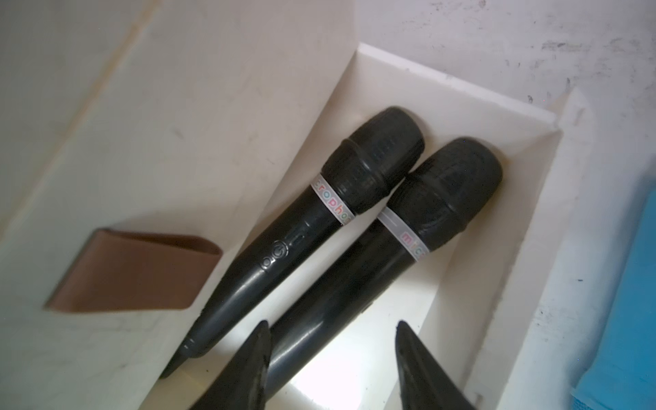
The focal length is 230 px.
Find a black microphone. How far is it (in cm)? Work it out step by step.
Pixel: (372, 160)
Edge pixels: (192, 357), (410, 118)
Apparent size = √((410 − 192)² + (357 − 118)²) = 323 px
Real size ≈ 20.3 cm
Depth = focal length × real size / apparent size = 230 × 20.3 / 323 = 14.5 cm
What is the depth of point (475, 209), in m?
0.131
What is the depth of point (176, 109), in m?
0.064
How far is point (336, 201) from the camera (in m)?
0.144
